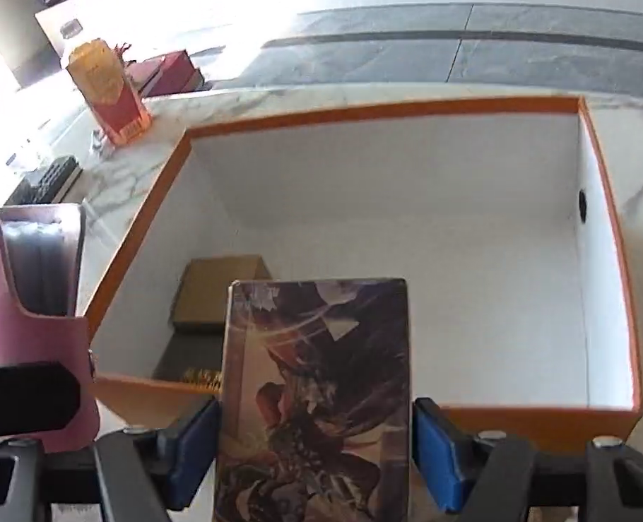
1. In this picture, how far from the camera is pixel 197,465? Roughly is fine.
11cm
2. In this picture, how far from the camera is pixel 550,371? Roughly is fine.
31cm
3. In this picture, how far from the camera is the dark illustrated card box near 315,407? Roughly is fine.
13cm
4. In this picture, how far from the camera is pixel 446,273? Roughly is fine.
39cm
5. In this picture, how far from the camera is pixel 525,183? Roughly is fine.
37cm
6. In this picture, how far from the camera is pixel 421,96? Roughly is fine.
54cm
